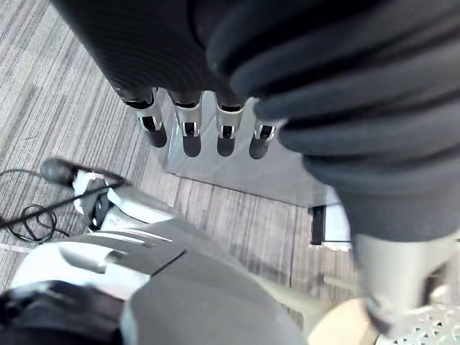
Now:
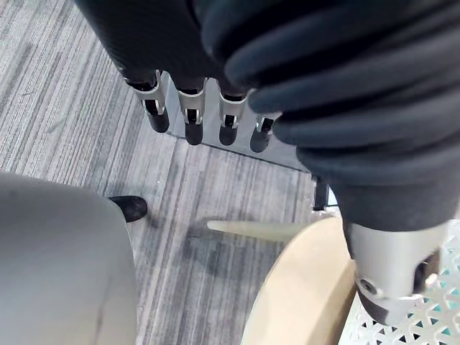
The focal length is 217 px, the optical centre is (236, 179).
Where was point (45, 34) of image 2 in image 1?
[50, 76]
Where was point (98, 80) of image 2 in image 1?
[104, 124]
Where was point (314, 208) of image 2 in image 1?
[311, 242]
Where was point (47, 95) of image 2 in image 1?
[52, 139]
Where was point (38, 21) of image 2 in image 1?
[42, 64]
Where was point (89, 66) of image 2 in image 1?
[95, 109]
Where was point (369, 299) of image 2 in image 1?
on the gripper
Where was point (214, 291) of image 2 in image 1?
hidden
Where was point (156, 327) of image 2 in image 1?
out of view
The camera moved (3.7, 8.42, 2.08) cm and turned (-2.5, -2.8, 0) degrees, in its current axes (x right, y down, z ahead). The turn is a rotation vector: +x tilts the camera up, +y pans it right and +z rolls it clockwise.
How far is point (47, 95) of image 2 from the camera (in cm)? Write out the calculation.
In image 1: (52, 139)
Lens distortion: small
Corrected for the turn = (52, 139) rotated by (2.5, 2.8, 0) degrees = (68, 131)
Shift in y = 131 - 95 = 36 px
Pixels from centre = 131 - 179 = -48 px
Depth = (focal length * move down - pixels from centre * move ahead) / shift = (217 * 8.42 - (-48) * 2.08) / 36 = (1827.14 - (-99.84)) / 36 = 1926.98 / 36 = 53.5 cm
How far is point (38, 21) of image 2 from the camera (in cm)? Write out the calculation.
In image 1: (42, 64)
Lens distortion: too large to triangulate
Depth ~ 55.4 cm
